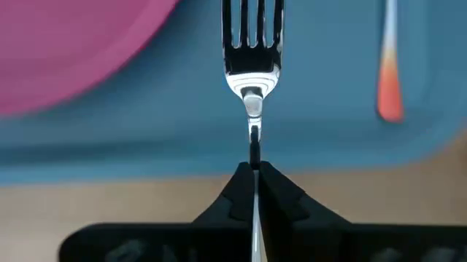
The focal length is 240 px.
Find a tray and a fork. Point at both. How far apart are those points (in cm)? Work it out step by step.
Tray: pixel (155, 126), depth: about 16.2 cm
Fork: pixel (252, 58), depth: about 10.3 cm
Offset across the image: about 6.8 cm
Depth offset = 16.2 - 10.3 = 5.9 cm
Total distance = sqrt(offset across the image^2 + depth offset^2) = sqrt(6.8^2 + 5.9^2) = 9.0 cm
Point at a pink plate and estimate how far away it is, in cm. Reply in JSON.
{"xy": [70, 40], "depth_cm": 15.8}
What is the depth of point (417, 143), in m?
0.164
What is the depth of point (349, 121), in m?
0.162
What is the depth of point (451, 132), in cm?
16.5
